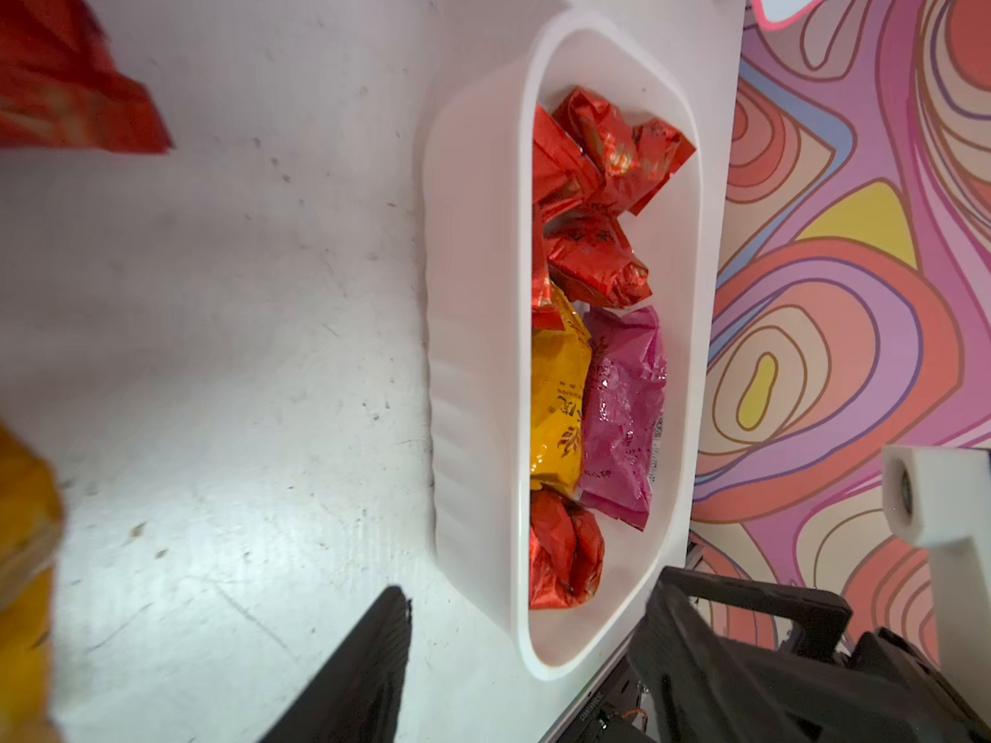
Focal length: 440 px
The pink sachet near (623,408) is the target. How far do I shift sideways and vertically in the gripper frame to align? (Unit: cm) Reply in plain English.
The alignment correction needed for the pink sachet near (623,408) in the end effector's frame is 5.8 cm to the right and 5.2 cm down.

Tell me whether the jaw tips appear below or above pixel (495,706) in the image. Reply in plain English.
The jaw tips appear above pixel (495,706) in the image.

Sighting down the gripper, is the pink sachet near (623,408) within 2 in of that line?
No

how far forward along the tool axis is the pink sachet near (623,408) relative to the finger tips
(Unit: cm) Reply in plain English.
The remaining forward travel before the fingers are even with the pink sachet near (623,408) is 16.1 cm.

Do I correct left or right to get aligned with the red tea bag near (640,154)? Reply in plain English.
In this image, the red tea bag near (640,154) sits on the gripper's right.

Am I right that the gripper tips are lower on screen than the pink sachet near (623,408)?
Yes.

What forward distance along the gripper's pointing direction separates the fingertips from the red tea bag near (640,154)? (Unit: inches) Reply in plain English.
The gripper's remaining advance to be level with the red tea bag near (640,154) is 6.4 in.

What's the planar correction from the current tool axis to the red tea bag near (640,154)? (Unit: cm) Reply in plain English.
To line the gripper up with the red tea bag near (640,154) in its own frame, it should move 5.4 cm to the right and 7.8 cm up.

